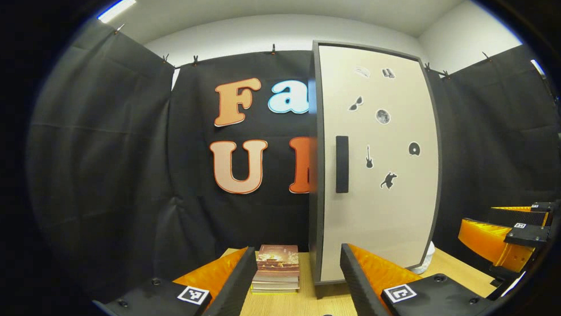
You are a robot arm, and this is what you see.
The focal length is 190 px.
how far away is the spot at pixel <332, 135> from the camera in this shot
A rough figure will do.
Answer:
17 inches.
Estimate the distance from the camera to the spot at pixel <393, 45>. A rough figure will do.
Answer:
40 inches.
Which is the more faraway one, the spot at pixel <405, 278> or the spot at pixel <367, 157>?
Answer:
The spot at pixel <367, 157>.
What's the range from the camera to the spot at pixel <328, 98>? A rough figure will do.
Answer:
17 inches.
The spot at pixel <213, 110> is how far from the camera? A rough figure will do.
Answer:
39 inches.
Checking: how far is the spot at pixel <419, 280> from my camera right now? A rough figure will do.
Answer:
2 inches.
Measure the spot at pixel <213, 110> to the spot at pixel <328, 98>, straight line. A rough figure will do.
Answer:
30 inches.
